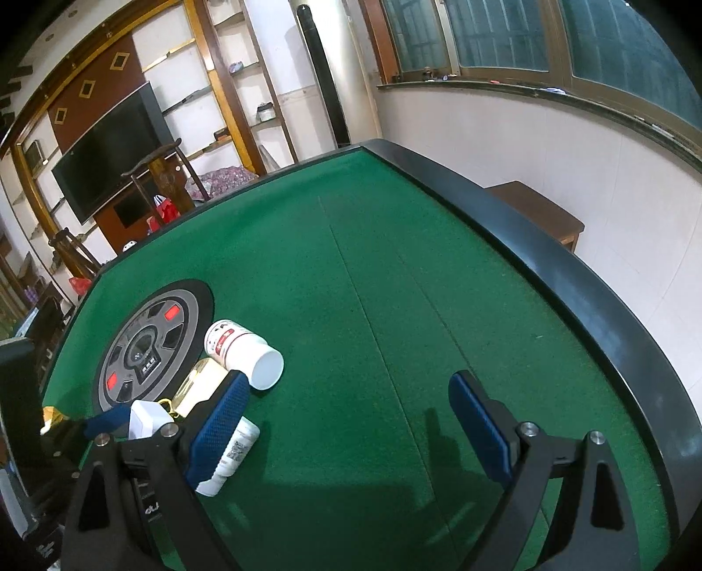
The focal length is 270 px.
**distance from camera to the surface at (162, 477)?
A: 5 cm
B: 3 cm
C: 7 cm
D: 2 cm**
A

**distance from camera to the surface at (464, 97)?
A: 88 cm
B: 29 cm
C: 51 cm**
A

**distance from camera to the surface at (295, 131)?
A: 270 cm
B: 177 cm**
B

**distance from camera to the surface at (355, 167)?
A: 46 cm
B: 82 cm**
A

